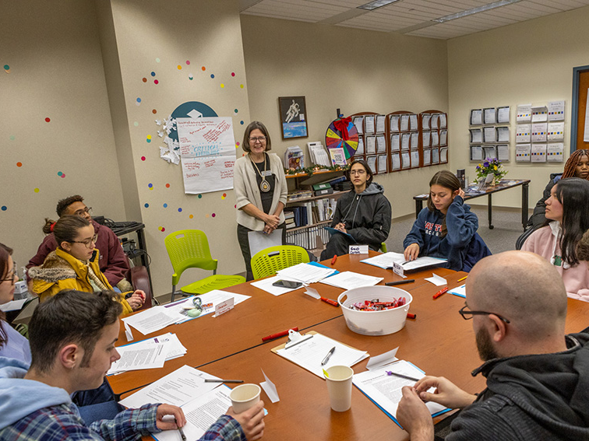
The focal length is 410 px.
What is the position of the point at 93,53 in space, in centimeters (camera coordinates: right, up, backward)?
(-201, 167, -410)

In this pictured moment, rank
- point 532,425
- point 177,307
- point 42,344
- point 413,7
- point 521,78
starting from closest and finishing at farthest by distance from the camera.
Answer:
point 532,425
point 42,344
point 177,307
point 413,7
point 521,78

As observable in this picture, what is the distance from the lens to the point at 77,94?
4044 mm

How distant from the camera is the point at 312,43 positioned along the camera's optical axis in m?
5.74

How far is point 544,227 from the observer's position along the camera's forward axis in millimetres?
2571

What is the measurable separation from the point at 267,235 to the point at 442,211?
1.63 m

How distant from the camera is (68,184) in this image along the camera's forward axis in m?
4.07

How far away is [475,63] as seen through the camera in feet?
23.7

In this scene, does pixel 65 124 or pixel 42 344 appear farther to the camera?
pixel 65 124

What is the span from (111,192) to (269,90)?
238 cm

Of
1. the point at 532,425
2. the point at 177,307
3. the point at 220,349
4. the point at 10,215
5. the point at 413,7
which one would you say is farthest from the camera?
the point at 413,7

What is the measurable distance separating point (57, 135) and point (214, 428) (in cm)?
380

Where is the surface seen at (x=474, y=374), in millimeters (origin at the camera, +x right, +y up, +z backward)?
(462, -397, -1054)

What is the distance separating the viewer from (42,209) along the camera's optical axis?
3.94 m

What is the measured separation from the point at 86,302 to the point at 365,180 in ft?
9.12

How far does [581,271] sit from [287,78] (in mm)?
4298

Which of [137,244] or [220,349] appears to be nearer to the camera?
[220,349]

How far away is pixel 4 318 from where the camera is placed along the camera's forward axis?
5.18ft

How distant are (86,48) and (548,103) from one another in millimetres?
6516

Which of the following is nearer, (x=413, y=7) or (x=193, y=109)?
(x=193, y=109)

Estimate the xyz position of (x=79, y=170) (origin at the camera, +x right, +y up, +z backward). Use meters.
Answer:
(-2.15, 0.50, -4.12)

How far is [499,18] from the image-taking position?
615 centimetres

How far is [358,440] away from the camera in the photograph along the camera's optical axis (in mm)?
1095
